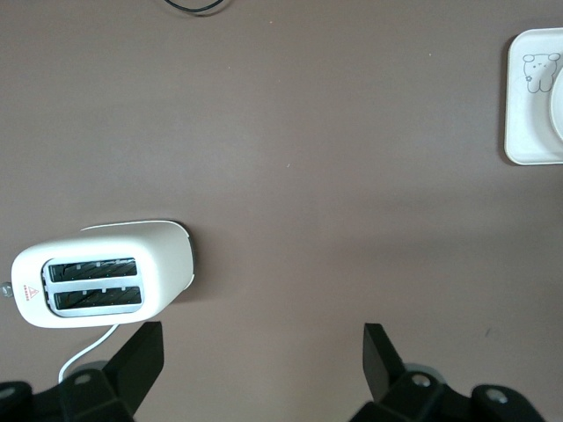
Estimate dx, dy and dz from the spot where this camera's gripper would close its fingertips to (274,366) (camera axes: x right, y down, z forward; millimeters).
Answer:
(-8, 227, 483)

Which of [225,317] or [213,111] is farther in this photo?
[225,317]

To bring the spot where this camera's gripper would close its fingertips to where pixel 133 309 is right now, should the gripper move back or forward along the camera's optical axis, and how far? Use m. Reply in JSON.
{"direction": "forward", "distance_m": 0.325}

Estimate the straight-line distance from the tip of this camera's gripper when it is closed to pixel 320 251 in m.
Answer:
0.464

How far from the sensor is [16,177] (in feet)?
2.054

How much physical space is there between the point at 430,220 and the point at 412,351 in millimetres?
249

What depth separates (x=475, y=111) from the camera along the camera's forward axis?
587mm

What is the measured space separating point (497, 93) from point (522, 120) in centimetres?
6.3

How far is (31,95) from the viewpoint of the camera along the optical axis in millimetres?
609

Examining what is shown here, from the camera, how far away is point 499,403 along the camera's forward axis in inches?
3.60

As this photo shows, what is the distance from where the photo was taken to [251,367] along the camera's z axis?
65.0 cm

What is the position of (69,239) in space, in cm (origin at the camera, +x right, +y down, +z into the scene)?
(-31.6, 3.7, 49.9)

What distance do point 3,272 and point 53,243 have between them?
0.862 ft

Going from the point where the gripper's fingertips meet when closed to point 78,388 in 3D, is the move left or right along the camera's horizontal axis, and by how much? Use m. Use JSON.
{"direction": "left", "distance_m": 0.051}

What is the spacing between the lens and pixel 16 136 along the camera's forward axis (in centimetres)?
61.8

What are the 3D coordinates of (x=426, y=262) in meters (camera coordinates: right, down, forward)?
(0.258, 0.087, 0.617)

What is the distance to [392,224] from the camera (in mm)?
612

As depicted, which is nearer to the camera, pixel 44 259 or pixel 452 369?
pixel 44 259

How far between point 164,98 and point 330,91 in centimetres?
29.4

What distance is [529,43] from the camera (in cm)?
56.9

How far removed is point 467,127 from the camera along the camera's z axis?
1.936ft

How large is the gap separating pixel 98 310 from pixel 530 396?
2.551 ft

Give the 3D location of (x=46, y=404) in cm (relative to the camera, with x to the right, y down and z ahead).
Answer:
(-7.1, 5.7, 10.2)

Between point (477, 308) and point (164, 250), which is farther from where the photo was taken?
point (477, 308)

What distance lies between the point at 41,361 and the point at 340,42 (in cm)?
82.2
